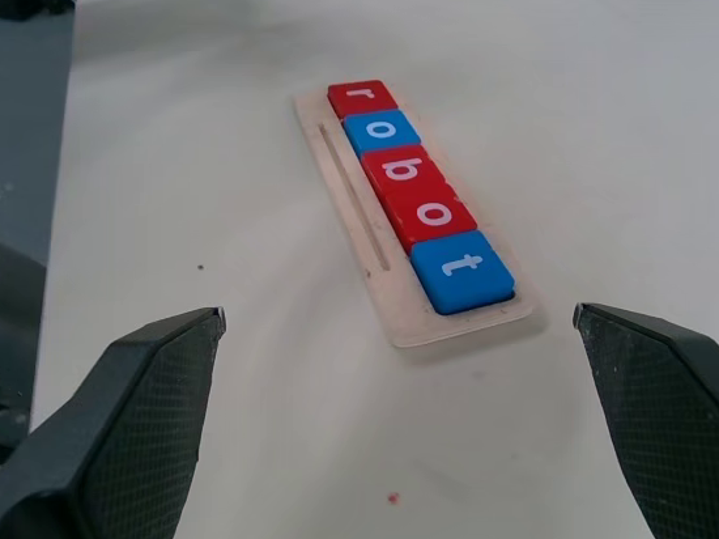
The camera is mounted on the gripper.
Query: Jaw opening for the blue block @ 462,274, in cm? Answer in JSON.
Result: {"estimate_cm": 3.3}
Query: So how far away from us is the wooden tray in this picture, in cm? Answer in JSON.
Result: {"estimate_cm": 19.0}
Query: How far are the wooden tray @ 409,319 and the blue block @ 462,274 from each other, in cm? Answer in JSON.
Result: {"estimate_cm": 2.7}
